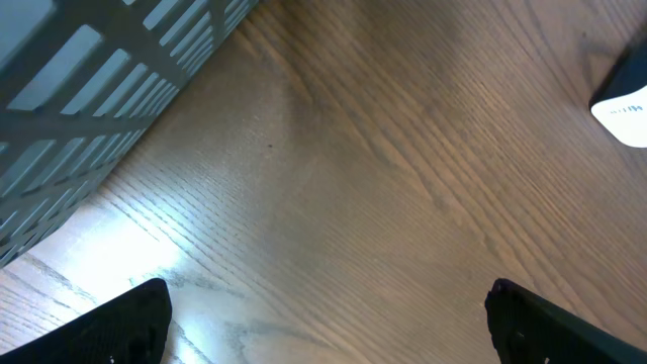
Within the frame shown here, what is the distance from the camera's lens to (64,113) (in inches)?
4.59

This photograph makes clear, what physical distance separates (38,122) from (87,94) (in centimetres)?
2.1

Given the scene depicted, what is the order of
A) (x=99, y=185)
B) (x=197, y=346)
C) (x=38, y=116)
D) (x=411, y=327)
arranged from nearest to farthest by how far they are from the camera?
1. (x=38, y=116)
2. (x=99, y=185)
3. (x=197, y=346)
4. (x=411, y=327)

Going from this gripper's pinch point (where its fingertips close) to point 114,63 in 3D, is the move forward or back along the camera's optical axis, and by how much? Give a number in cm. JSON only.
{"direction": "forward", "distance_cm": 2.6}

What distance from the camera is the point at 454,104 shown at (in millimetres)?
336

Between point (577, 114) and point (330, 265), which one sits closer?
point (330, 265)

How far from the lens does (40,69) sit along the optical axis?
0.285 feet

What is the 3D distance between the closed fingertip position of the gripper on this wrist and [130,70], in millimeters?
125

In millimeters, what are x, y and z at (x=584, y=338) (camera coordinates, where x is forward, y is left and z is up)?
(61, -49, -29)

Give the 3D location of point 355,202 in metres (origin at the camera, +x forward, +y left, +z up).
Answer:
(0.324, -0.029, -0.019)

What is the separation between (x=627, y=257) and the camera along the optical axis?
1.383 feet

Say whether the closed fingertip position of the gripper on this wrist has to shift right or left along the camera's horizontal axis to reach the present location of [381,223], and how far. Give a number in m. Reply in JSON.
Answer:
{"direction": "right", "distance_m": 0.057}

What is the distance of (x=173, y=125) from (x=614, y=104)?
0.446 metres

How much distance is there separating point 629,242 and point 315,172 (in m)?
0.423

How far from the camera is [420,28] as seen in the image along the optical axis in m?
0.317

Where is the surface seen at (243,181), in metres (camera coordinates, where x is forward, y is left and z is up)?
(0.296, 0.075, 0.001)

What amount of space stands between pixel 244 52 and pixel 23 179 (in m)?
0.198

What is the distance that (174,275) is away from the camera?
29.3 centimetres

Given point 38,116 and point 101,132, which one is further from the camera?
point 101,132

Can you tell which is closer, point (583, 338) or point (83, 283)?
point (583, 338)

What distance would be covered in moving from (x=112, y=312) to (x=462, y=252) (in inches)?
13.86

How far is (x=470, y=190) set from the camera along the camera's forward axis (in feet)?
1.158

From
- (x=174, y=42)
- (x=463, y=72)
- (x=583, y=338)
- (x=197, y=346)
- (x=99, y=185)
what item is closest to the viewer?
(x=583, y=338)

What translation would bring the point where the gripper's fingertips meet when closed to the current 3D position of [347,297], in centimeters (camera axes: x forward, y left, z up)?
(24.0, -2.3, -8.4)

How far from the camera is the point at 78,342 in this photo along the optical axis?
6.5 centimetres

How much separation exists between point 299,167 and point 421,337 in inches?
9.19

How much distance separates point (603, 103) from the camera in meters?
0.357
